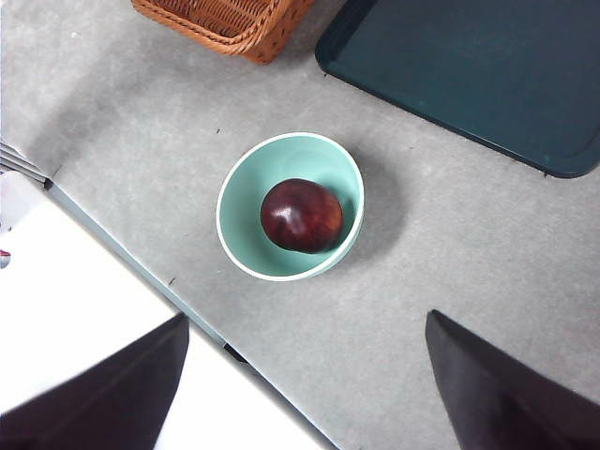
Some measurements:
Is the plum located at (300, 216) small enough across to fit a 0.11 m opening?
yes
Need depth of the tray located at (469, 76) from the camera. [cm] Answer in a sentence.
The tray located at (469, 76) is at a depth of 36 cm.
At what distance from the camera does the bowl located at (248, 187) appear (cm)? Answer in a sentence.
The bowl located at (248, 187) has a depth from the camera of 36 cm.
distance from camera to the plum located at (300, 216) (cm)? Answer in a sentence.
The distance between the lens and the plum located at (300, 216) is 31 cm.
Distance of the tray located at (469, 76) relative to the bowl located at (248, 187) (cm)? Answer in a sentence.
A string stretched from the bowl located at (248, 187) to the tray located at (469, 76) would measure 21 cm.
